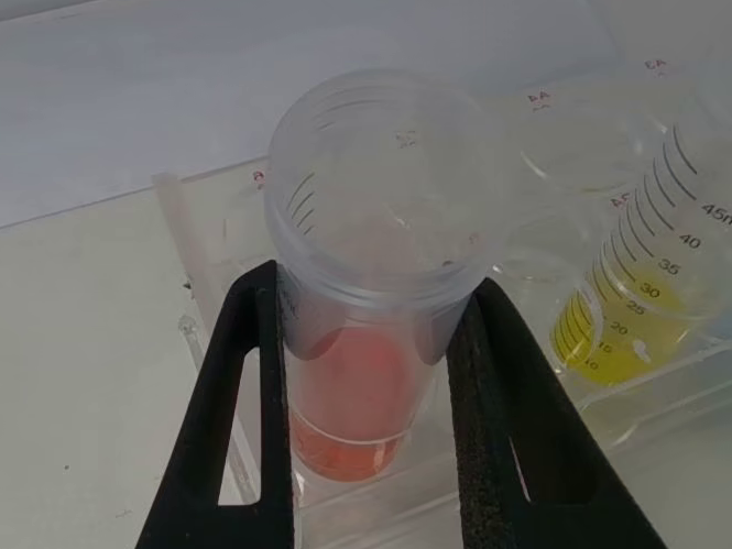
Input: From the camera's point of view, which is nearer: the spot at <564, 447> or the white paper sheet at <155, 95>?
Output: spot at <564, 447>
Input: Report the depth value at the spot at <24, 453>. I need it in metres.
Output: 0.193
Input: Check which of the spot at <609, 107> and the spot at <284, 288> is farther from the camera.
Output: spot at <609, 107>
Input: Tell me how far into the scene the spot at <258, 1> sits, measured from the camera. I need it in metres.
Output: 0.309
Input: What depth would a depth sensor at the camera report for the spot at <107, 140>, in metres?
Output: 0.258
